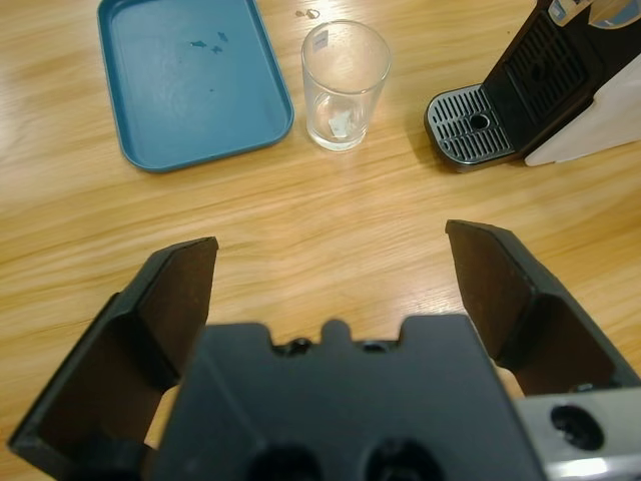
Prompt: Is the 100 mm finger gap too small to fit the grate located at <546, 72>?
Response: No

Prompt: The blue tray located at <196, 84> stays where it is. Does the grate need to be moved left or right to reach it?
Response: Left

